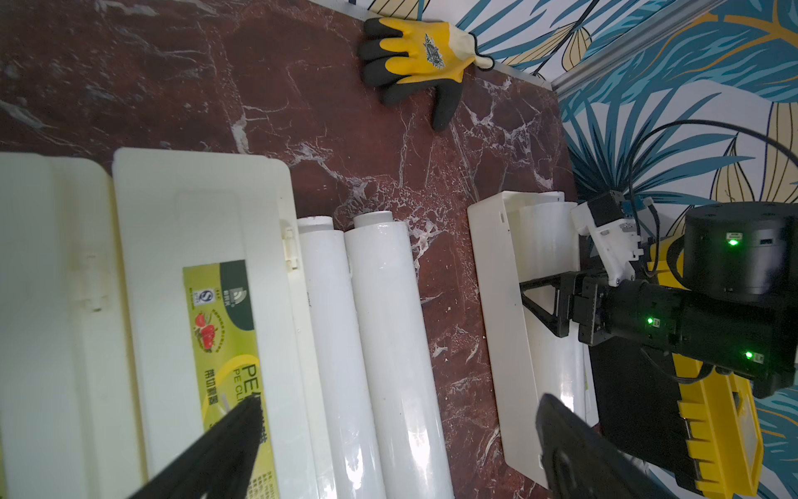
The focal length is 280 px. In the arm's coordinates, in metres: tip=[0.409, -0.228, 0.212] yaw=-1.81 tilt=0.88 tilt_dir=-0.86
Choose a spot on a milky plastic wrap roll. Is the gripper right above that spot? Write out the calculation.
Milky plastic wrap roll: at (417, 475)
Where the gripper would land: (302, 362)
Error right in the image ≈ 0.115 m
Error up in the image ≈ -0.104 m
Image right, in the arm's axes = (cos(yaw), sin(yaw)) = (cos(-1.81), sin(-1.81)) = (-0.237, -0.972)
Image up, in the arm's axes = (-sin(yaw), cos(yaw)) = (0.972, -0.237)
Move = error right * image right + error up * image up = 0.115 * (-0.237, -0.972) + (-0.104) * (0.972, -0.237) = (-0.128, -0.087) m
Goal = tip + move = (0.409, -0.228) + (-0.128, -0.087) = (0.281, -0.315) m
Distance to move = sqrt((-0.128)^2 + (-0.087)^2) = 0.155 m
Lined up (within 0.02 m)? 0.155 >= 0.02, so no
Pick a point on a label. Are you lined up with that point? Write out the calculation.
Label: at (217, 286)
Where the gripper would land: (302, 362)
Error right in the image ≈ -0.053 m
Error up in the image ≈ 0.044 m
Image right, in the arm's axes = (cos(yaw), sin(yaw)) = (cos(-1.81), sin(-1.81)) = (-0.237, -0.972)
Image up, in the arm's axes = (-sin(yaw), cos(yaw)) = (0.972, -0.237)
Move = error right * image right + error up * image up = -0.053 * (-0.237, -0.972) + 0.044 * (0.972, -0.237) = (0.055, 0.041) m
Goal = tip + move = (0.409, -0.228) + (0.055, 0.041) = (0.464, -0.187) m
Distance to move = sqrt(0.055^2 + 0.041^2) = 0.069 m
Lined up (within 0.02 m)? 0.069 >= 0.02, so no
